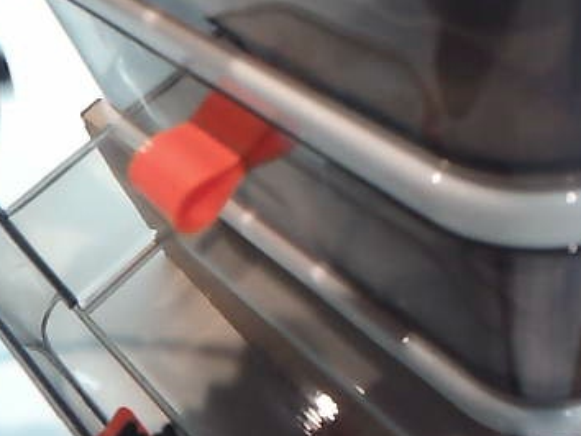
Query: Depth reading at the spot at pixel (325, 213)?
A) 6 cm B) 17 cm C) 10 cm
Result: C)
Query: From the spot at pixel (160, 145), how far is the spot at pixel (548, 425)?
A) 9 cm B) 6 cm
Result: B)
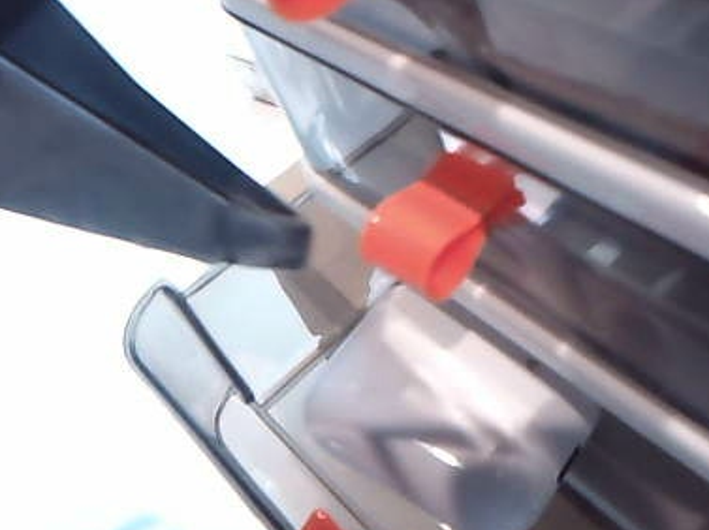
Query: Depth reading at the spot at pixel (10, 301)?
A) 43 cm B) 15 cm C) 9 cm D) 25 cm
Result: A)
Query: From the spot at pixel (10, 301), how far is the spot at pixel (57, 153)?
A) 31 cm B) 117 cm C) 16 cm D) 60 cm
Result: A)
